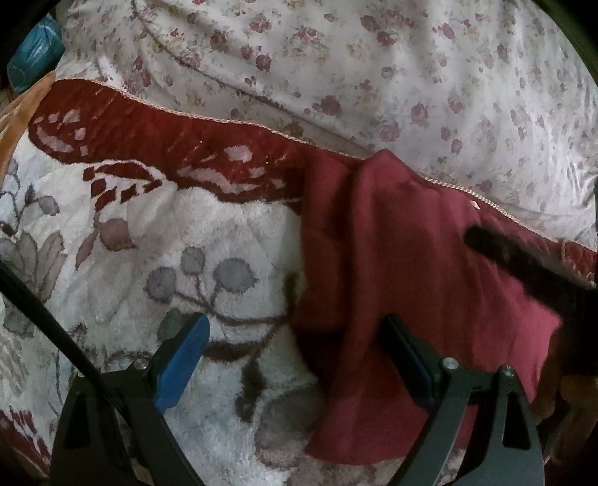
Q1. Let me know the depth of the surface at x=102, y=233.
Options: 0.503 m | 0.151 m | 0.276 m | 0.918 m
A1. 0.151 m

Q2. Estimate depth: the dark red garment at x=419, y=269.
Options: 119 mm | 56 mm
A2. 119 mm

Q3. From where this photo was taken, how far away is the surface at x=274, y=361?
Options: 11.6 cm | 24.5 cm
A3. 11.6 cm

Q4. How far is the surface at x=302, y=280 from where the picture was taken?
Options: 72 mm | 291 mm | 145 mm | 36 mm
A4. 145 mm

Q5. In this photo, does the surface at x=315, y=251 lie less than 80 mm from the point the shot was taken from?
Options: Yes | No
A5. No

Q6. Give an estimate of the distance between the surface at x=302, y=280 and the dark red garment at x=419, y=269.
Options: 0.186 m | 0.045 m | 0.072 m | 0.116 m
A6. 0.072 m

